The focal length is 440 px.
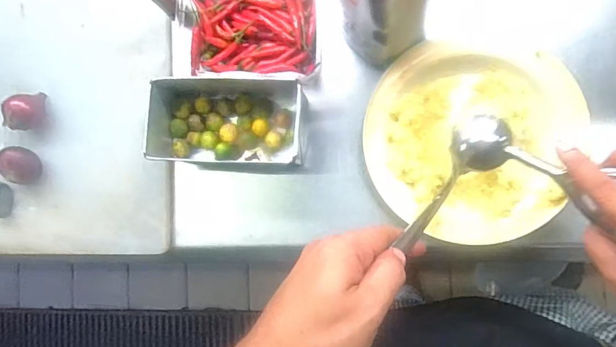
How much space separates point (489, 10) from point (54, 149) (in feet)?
1.985

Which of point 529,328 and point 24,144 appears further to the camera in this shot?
point 24,144

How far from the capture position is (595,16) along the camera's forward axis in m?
0.573

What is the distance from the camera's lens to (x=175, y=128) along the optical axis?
493 millimetres

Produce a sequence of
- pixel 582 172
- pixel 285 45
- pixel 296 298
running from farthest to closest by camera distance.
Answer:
1. pixel 285 45
2. pixel 582 172
3. pixel 296 298

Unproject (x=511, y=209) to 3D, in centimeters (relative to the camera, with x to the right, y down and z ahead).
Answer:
(19.8, 3.5, 42.7)

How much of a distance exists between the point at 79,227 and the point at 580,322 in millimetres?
612

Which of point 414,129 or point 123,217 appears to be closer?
point 414,129

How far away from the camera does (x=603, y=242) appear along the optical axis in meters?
0.318

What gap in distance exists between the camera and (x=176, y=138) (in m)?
0.494

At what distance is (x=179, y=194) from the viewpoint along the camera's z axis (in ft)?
1.711

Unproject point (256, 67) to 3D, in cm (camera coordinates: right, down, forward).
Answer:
(-5.7, -11.7, 48.3)

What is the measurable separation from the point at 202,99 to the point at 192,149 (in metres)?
0.058

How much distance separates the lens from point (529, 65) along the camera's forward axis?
430 mm

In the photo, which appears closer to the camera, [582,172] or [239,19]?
[582,172]

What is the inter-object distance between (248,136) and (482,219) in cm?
26.1

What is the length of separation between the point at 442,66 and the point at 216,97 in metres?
0.252

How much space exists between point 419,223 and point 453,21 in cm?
42.3

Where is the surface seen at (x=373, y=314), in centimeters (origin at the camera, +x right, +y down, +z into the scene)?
(3.8, 8.2, 25.3)

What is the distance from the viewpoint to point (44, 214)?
531 millimetres

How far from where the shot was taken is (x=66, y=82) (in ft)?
1.737

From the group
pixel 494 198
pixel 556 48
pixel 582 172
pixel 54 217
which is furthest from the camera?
pixel 556 48

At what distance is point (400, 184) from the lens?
0.444 metres
